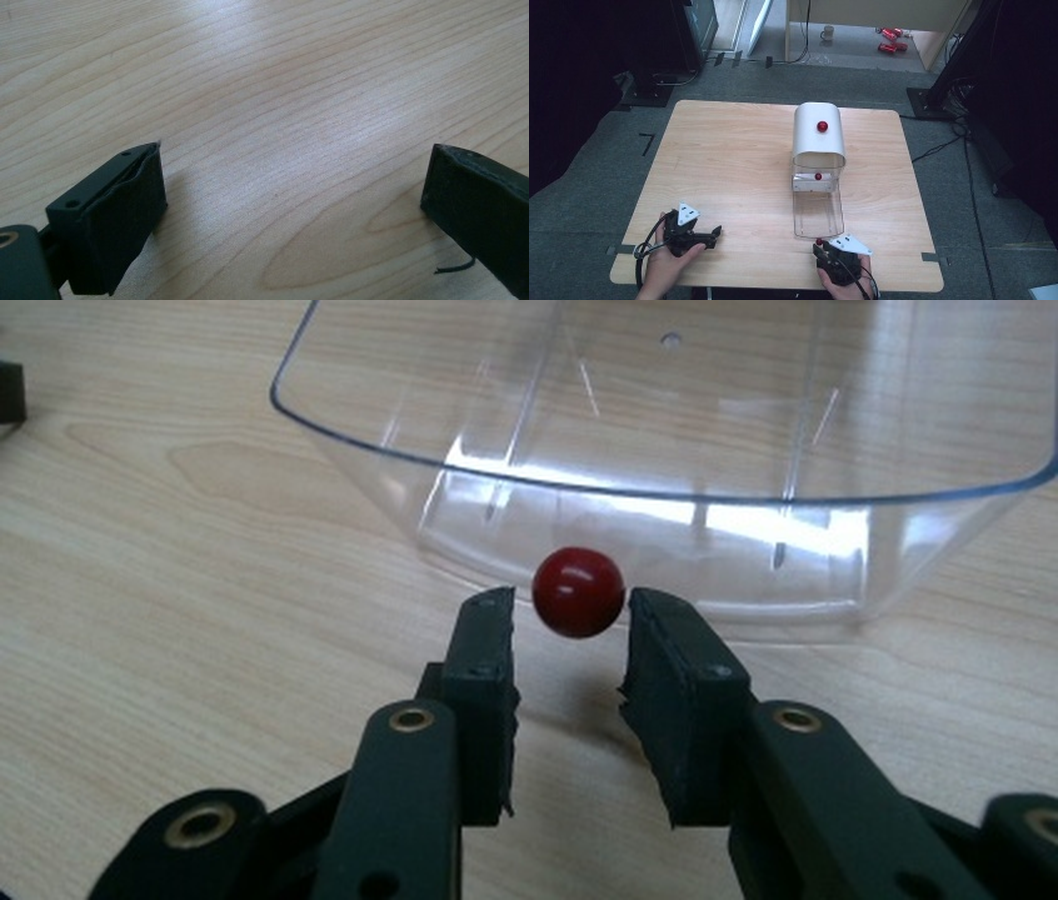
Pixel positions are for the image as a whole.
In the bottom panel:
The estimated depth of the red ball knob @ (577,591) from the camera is 8.4 centimetres.
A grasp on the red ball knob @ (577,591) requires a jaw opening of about 1.5 centimetres.
